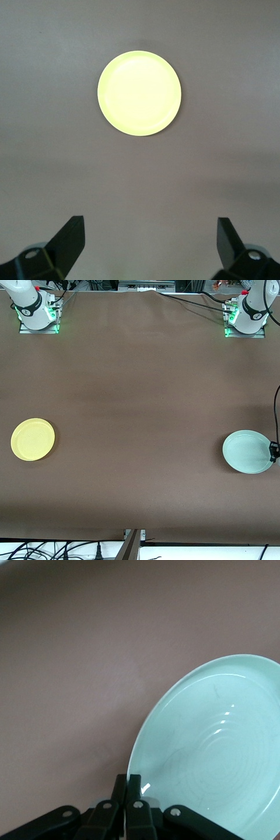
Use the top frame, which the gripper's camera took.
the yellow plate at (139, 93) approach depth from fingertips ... 36.2 centimeters
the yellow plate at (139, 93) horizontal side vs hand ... left
